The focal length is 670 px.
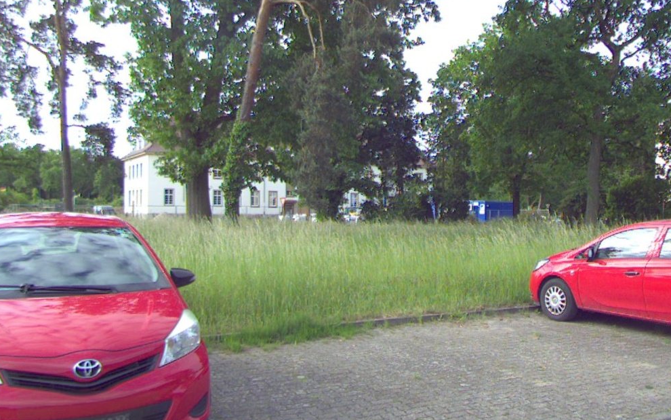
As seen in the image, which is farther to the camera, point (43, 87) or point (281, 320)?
point (43, 87)

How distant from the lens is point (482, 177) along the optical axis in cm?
5720

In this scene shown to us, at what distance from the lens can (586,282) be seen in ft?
29.5

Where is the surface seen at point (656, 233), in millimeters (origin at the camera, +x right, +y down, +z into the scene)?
(4019, 279, 8236)

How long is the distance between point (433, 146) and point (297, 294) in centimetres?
4772

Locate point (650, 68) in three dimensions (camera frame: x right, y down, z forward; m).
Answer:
(13.97, -6.04, 29.21)

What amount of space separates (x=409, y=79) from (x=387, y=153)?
28.9 feet

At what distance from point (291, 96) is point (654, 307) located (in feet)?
66.1

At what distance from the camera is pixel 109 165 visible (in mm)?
43414

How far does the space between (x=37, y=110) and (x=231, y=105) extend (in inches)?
757

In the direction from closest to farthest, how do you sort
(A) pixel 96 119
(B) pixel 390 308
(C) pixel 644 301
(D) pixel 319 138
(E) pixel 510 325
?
(C) pixel 644 301
(E) pixel 510 325
(B) pixel 390 308
(D) pixel 319 138
(A) pixel 96 119

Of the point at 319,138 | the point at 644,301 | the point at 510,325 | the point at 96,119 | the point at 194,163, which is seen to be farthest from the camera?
the point at 96,119

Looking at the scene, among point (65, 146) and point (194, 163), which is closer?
point (194, 163)

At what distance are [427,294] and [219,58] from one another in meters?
20.6

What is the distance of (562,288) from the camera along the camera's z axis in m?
9.41

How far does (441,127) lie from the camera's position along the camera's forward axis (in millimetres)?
55964

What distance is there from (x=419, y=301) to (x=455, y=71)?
4614cm

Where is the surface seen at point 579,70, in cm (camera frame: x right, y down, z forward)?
(1007, -554, 2720)

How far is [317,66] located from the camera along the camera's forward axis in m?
24.8

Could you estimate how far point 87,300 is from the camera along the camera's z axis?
169 inches

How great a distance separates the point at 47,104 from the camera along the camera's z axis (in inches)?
1778

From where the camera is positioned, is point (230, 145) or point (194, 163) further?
point (194, 163)

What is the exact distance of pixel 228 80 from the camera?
2918cm
